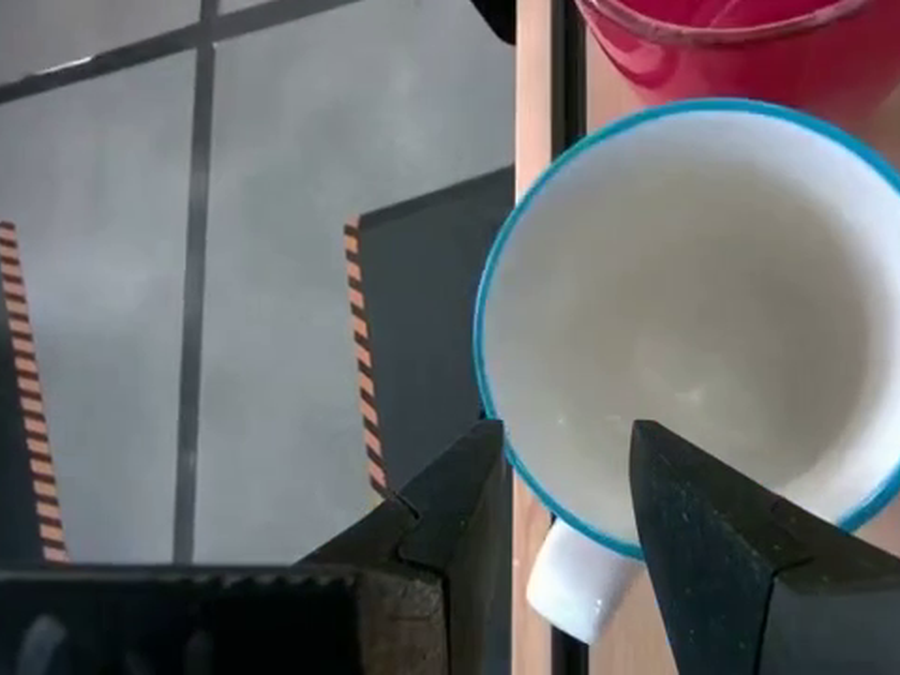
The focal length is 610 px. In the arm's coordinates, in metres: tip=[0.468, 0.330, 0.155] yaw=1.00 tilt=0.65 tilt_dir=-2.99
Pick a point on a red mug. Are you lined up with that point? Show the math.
Red mug: at (812, 55)
Going straight down, the gripper lands at: (592, 446)
Error right in the image ≈ 0.043 m
Error up in the image ≈ 0.075 m
Image right, in the arm's axes = (cos(yaw), sin(yaw)) = (cos(1.00), sin(1.00)) = (0.540, 0.841)
Image up, in the arm's axes = (-sin(yaw), cos(yaw)) = (-0.841, 0.540)
Move = error right × image right + error up × image up = 0.043 × (0.540, 0.841) + 0.075 × (-0.841, 0.540) = (-0.040, 0.077) m
New position = tip + move = (0.468, 0.330) + (-0.040, 0.077) = (0.428, 0.407) m
Distance to move = √((-0.040)² + 0.077²) = 0.087 m
Lined up (within 0.02 m)? 0.087 ≥ 0.02, so no
